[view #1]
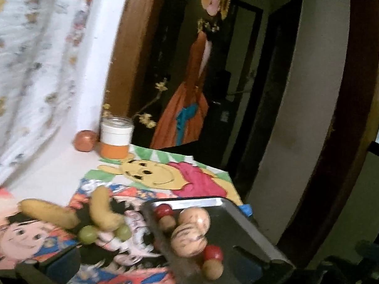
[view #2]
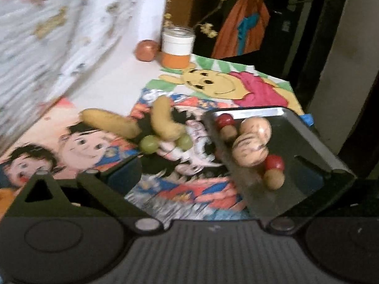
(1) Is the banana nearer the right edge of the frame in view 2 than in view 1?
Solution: yes
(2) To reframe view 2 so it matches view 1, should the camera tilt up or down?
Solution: up
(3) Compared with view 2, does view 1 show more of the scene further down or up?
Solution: up
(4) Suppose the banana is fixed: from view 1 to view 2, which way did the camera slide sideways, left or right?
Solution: left
